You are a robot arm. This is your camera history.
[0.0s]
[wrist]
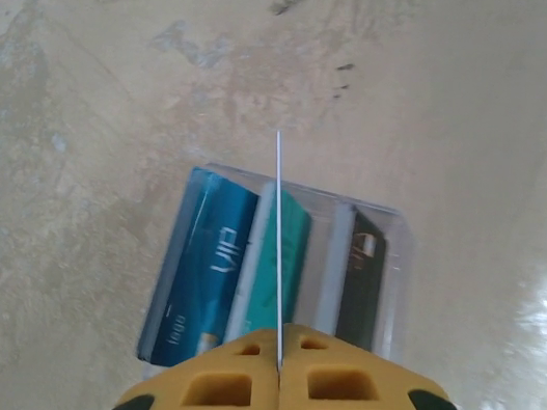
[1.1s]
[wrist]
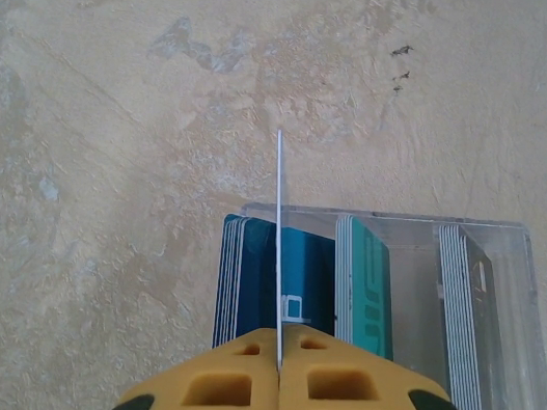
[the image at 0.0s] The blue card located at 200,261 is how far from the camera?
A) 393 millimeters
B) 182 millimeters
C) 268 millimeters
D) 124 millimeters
B)
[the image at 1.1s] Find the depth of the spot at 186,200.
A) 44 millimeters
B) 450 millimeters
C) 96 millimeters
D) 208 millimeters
D)
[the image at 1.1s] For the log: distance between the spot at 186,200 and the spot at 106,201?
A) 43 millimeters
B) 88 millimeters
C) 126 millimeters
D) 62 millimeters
A)
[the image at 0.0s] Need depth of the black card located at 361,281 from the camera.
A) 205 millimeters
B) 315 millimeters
A)
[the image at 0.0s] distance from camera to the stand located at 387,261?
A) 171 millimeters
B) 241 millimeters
B)
